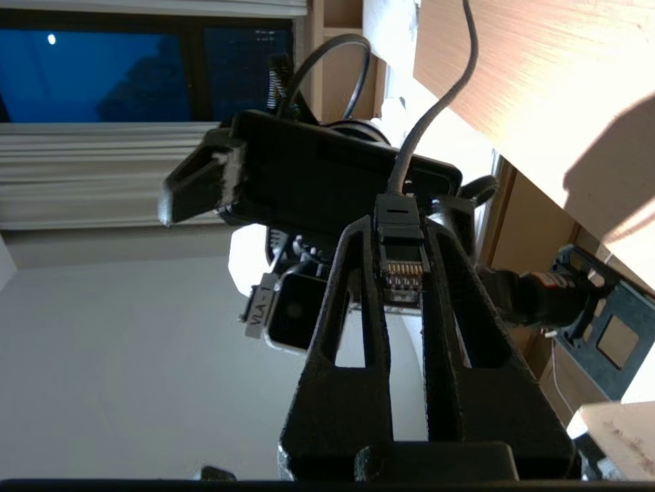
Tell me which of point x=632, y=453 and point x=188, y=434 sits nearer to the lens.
Point x=632, y=453
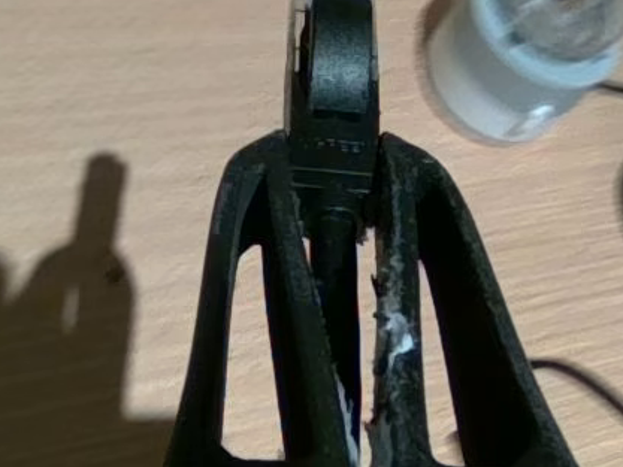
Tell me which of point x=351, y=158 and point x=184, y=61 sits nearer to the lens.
Point x=351, y=158
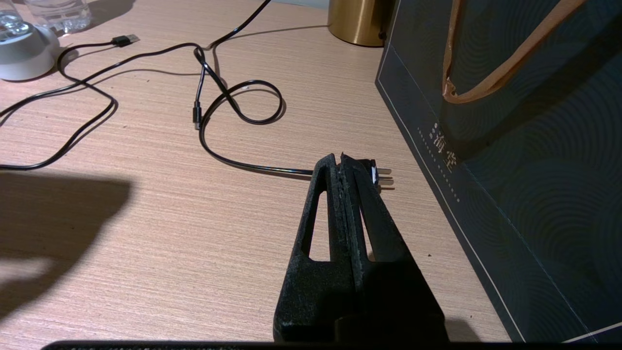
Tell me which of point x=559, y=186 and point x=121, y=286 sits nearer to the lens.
Point x=559, y=186
